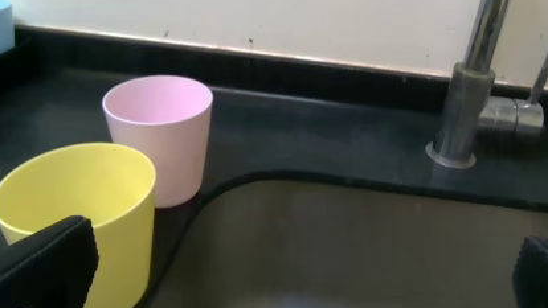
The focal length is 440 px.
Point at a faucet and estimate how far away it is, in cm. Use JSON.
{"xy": [473, 111], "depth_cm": 41.6}
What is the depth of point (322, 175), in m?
0.41
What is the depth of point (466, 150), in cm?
43.7
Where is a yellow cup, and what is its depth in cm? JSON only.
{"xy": [88, 180], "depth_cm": 27.1}
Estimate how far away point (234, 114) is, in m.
0.49
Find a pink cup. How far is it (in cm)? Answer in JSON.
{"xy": [158, 106], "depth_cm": 36.5}
